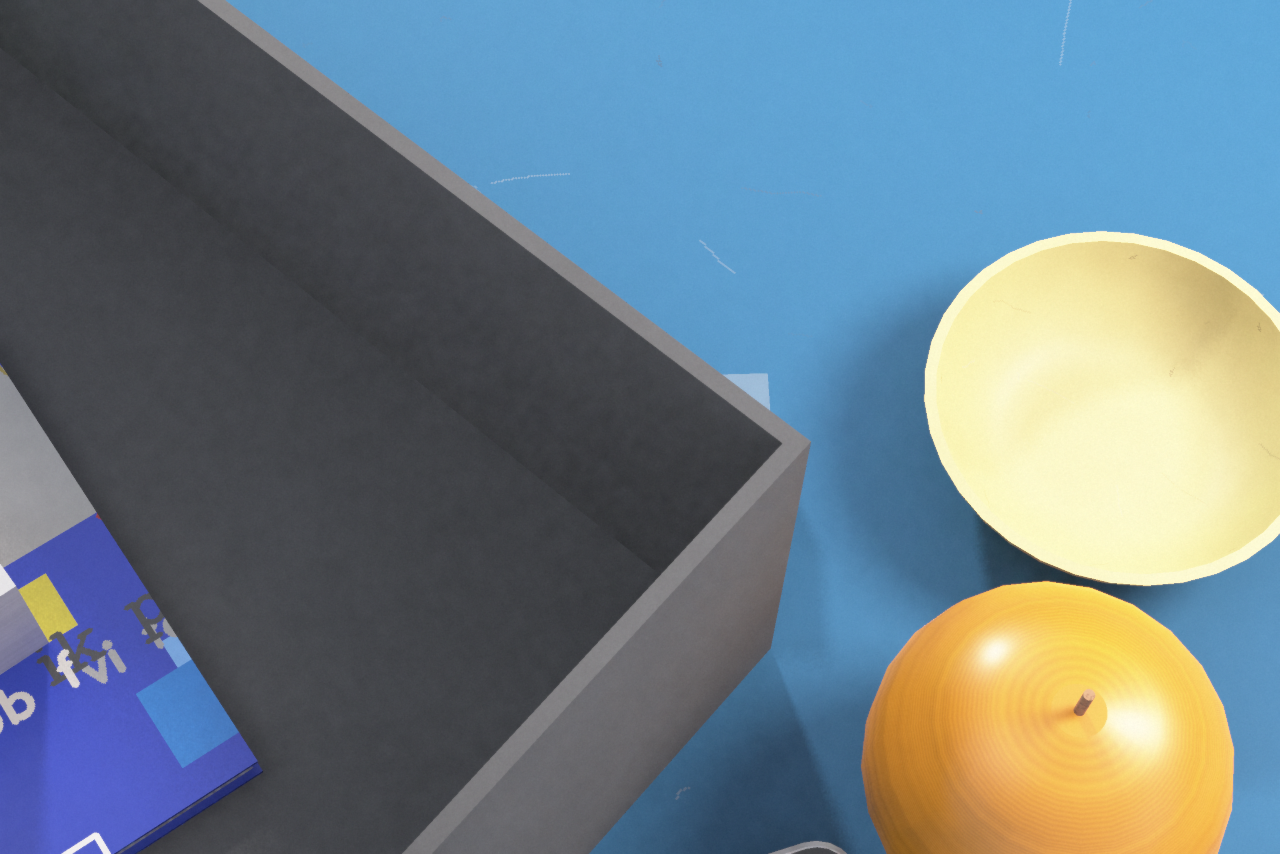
Operator: From this vantage point, how far off is the bowl at pixel (1112, 407)? Report lengths in centimeters. Format: JSON
Robot: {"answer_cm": 55.0}
Operator: Pixel (227, 426) — depth? Report lengths in centimeters. Format: JSON
Robot: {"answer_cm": 54.5}
Operator: Estimate the distance from the camera to pixel (1089, 843). Report lengths in centimeters. Format: JSON
Robot: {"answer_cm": 42.9}
Operator: is the camera less than 35 cm away from pixel (198, 656)
Format: JSON
Robot: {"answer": false}
Operator: From this vantage point, how far off is pixel (1049, 303)? Report lengths in centimeters. Format: JSON
Robot: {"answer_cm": 55.3}
Operator: Give the 3D distance separating pixel (198, 656) and the bowl at pixel (1112, 407). Report lengths in centimeters. Format: JSON
Robot: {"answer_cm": 25.0}
